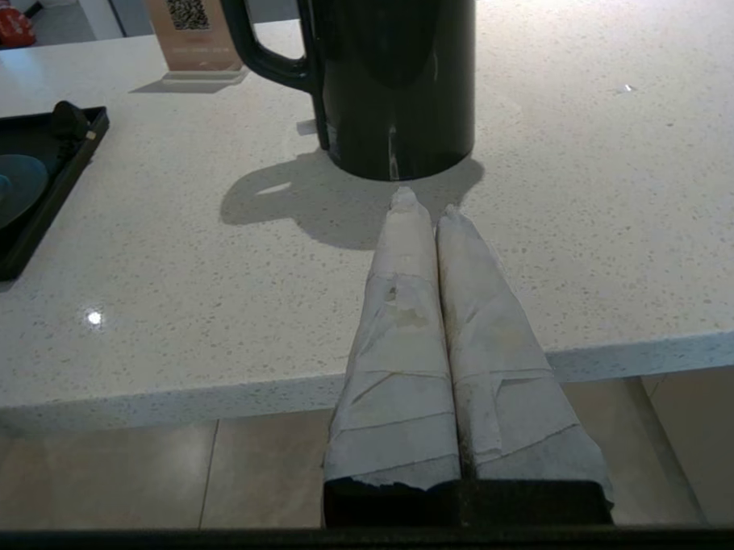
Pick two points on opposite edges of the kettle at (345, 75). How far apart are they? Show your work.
True size ≈ 17.1 cm
Edge pixels: (259, 75), (474, 75)
Apparent size = 474 - 259 = 215 px
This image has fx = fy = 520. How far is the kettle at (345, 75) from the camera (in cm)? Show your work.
Depth = focal length × true size / apparent size = 520 × 17.1 / 215 = 41.4 cm
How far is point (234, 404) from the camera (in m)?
0.321
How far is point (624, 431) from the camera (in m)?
1.099
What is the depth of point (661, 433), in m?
1.086
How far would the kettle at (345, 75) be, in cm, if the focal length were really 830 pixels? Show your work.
Depth = focal length × true size / apparent size = 830 × 17.1 / 215 = 66.0 cm
